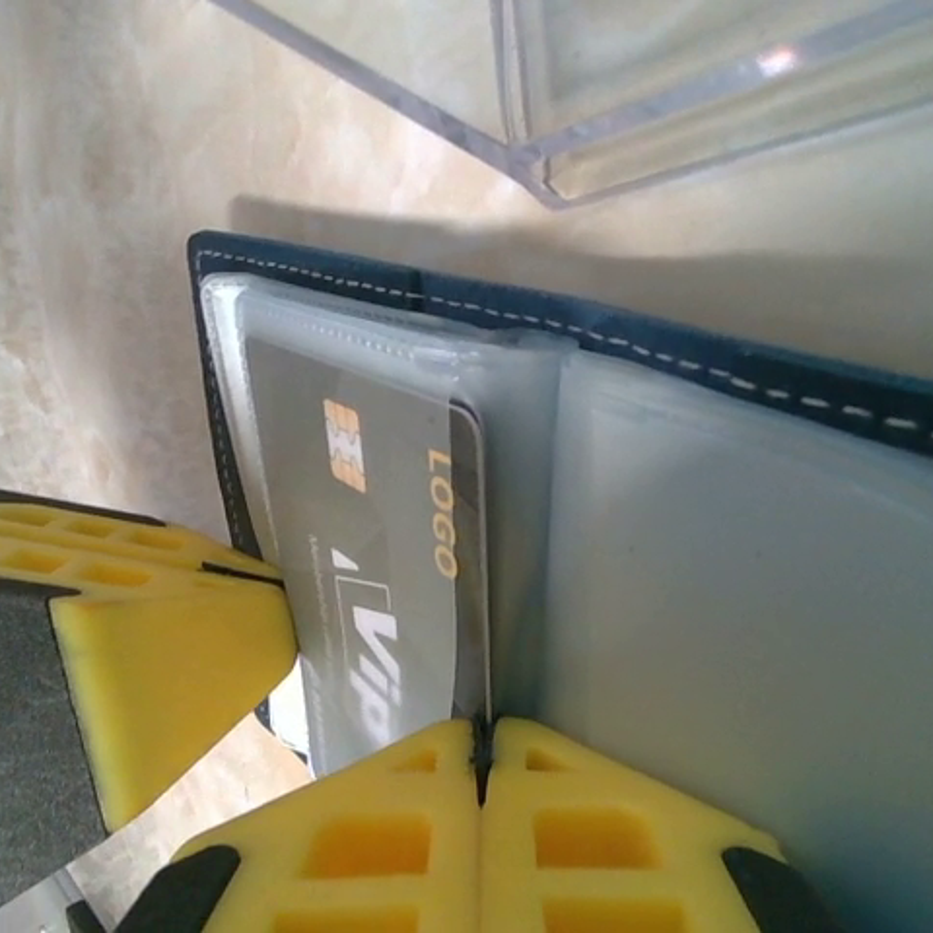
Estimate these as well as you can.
**Question:** Should the gripper move to the right or to the left in order to pull away from the silvery-grey credit card?
**Answer:** right

**Question:** Should the gripper translate right or left in the image frame to increase separation from the card holder @ <823, 597>?
**Answer:** left

**Question:** Relative to where the card holder @ <823, 597> is, is the silvery-grey credit card farther from the lens or closer to it?
**Answer:** farther

